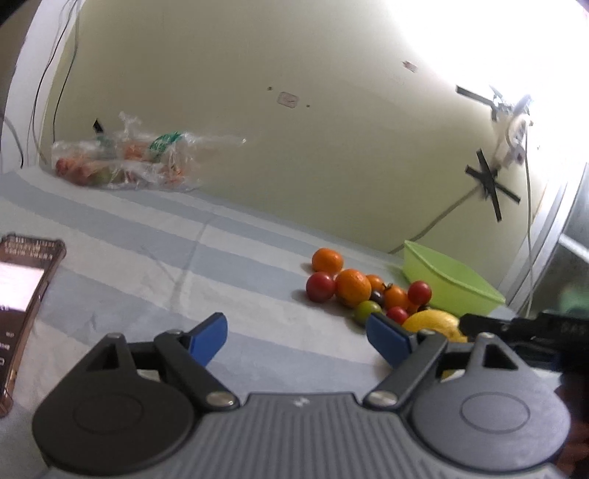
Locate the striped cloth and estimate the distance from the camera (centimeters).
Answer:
(147, 265), 23.0 centimeters

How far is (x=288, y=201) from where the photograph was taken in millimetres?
544

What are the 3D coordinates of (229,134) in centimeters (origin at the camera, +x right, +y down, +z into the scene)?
(-13.6, -22.6, 47.6)

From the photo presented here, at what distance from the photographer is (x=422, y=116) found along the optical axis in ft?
1.59

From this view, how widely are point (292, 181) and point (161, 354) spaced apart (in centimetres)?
48.3

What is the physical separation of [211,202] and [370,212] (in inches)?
12.74

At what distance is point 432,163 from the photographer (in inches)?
20.88

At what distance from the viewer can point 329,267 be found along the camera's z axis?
13.41 inches

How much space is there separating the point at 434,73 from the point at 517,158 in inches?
10.83

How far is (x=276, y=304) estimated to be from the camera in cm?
25.8

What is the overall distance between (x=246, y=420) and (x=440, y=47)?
0.68 meters

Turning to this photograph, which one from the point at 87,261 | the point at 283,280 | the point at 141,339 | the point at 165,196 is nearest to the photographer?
the point at 141,339

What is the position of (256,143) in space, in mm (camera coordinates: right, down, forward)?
(-86, -210, 489)

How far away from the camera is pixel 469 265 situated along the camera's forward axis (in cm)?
65.3

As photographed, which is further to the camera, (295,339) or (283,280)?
(283,280)

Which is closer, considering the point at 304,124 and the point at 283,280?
the point at 283,280

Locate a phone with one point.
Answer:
(22, 295)

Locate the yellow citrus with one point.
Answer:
(434,324)

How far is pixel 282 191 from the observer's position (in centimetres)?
53.4

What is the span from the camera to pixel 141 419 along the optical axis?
4.7cm
